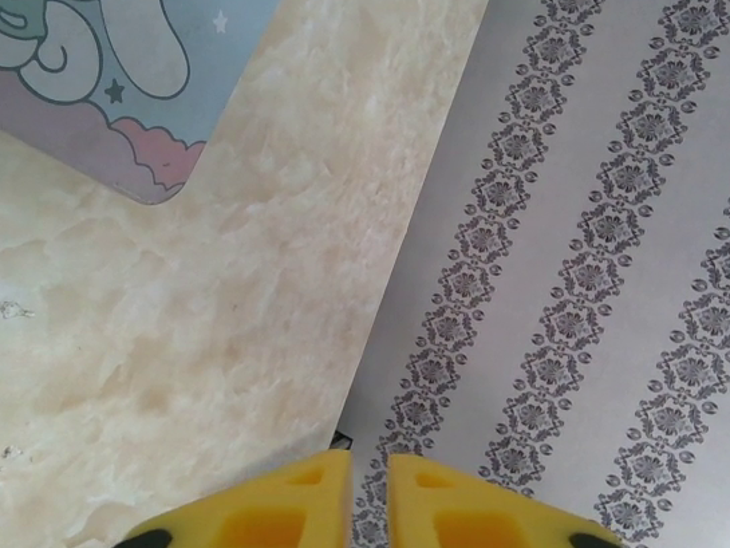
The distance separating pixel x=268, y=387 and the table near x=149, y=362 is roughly 6 inches.
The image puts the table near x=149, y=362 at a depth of 12 inches.
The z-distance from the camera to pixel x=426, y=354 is 27 inches.
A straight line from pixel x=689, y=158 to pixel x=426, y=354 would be 15 inches long.
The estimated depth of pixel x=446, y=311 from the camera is 26 inches.
